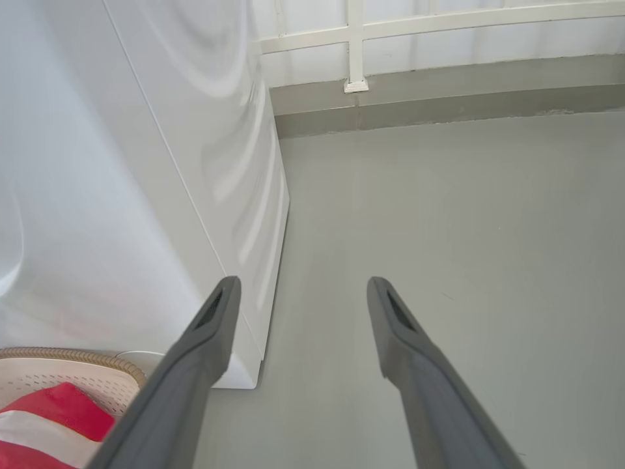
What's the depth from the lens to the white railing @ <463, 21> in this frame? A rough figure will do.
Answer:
0.95 meters.
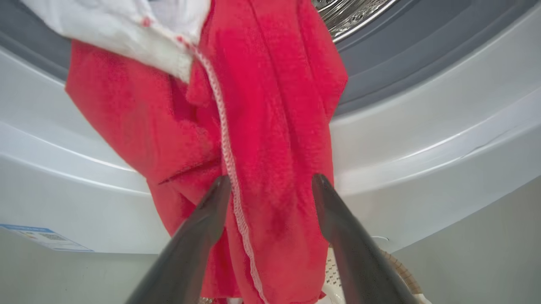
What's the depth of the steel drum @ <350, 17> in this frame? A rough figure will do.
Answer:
0.17 meters.
